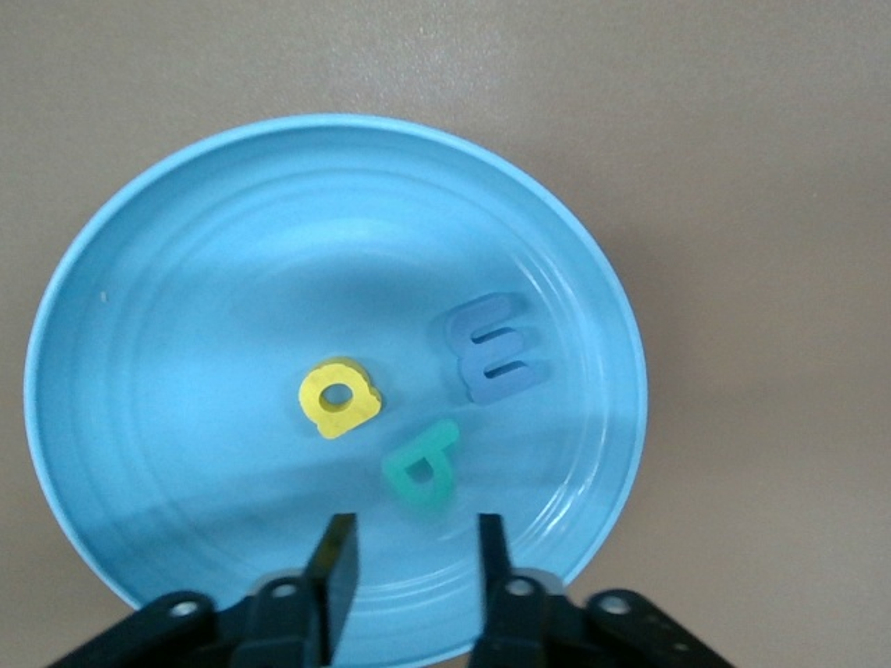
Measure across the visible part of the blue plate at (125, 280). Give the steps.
Real size ~ 19.3 cm
Edges: (45, 296), (636, 473)
Apparent size = sqrt((636 - 45)**2 + (473 - 296)**2) = 617 px
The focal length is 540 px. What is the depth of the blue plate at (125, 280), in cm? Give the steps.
Depth = focal length * real size / apparent size = 540 * 19.3 / 617 = 16.9 cm
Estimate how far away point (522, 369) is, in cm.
19.1
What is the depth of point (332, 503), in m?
0.198
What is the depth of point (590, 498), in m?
0.197
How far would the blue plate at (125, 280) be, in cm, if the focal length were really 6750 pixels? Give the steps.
Depth = focal length * real size / apparent size = 6750 * 19.3 / 617 = 211.1 cm
